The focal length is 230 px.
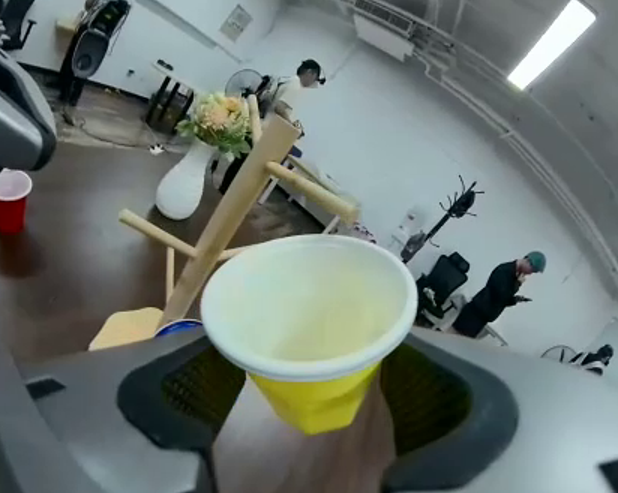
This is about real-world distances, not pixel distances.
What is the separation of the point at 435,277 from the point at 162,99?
449.8 cm

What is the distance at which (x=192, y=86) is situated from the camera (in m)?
2.06

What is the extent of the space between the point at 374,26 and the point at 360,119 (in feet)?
4.13

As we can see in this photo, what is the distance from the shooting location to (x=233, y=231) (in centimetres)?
15.5

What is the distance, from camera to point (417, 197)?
279.7cm

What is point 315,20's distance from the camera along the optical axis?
8.420ft

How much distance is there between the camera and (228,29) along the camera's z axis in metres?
2.39

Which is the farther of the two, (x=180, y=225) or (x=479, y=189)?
(x=479, y=189)

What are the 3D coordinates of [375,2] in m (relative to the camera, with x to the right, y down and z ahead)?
(0.755, -2.733, 1.608)

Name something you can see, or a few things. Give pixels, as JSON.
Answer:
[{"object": "yellow cup", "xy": [309, 321]}]

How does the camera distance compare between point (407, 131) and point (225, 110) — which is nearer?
point (225, 110)

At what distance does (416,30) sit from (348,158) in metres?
1.92

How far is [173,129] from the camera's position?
2587mm

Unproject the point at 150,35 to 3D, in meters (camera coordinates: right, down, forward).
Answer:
(-2.107, -2.614, 1.793)

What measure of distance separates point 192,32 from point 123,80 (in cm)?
118.1

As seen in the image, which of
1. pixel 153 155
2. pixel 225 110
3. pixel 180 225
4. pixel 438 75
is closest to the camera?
pixel 225 110

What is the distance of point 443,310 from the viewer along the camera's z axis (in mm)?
2550

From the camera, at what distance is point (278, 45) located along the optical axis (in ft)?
9.39
